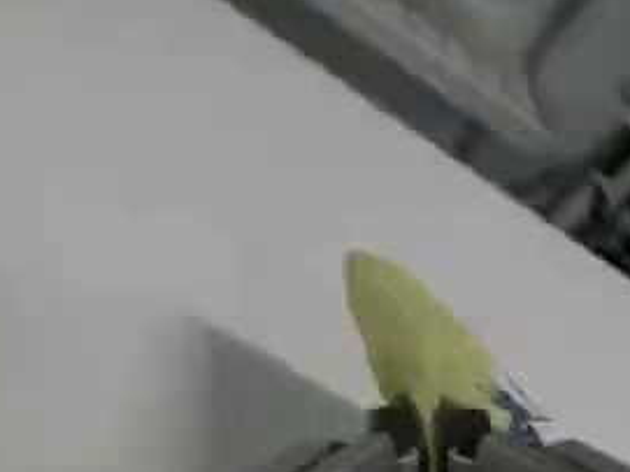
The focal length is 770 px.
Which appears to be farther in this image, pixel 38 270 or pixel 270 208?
pixel 270 208

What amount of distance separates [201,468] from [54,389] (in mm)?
52

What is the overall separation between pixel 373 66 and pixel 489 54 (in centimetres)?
23.1

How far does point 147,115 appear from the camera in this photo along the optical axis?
38.7 cm

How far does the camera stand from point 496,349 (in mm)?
413

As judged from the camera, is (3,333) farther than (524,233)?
No

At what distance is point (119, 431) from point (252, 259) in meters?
0.121

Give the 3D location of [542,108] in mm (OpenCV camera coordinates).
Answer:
(340, -191, 1117)

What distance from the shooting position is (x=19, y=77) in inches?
13.76

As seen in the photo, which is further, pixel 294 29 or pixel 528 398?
pixel 294 29

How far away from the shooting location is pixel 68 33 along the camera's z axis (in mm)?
399

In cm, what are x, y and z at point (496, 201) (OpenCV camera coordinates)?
(14.0, -2.7, 58.1)

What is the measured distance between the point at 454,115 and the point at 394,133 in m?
0.830

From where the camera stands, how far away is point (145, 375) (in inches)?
10.48

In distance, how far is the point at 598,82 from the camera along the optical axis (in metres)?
1.010

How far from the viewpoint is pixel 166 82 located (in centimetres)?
42.1

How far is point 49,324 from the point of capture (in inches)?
10.22

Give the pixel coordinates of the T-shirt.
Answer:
(424,347)
